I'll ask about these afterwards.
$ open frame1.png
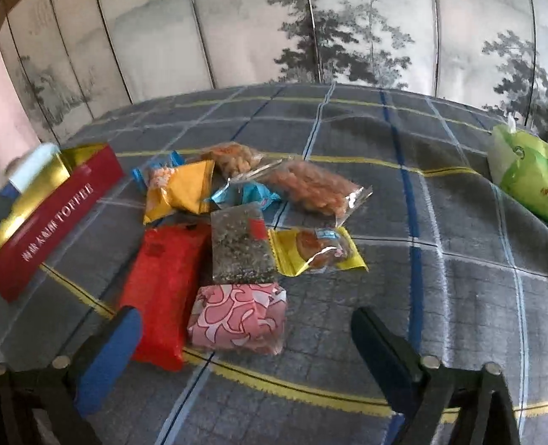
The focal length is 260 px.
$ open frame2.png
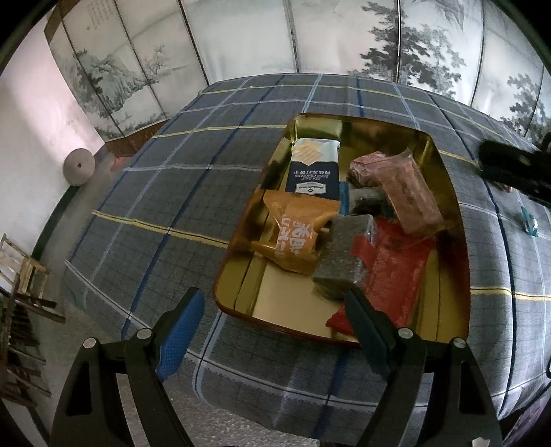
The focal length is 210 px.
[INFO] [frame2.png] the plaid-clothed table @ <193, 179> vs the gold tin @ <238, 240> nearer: gold tin
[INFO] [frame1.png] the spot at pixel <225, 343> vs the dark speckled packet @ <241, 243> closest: spot at pixel <225, 343>
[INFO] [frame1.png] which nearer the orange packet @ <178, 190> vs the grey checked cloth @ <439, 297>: grey checked cloth
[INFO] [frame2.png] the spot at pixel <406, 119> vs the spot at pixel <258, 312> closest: spot at pixel <258, 312>
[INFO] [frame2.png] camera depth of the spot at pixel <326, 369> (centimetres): 13.2
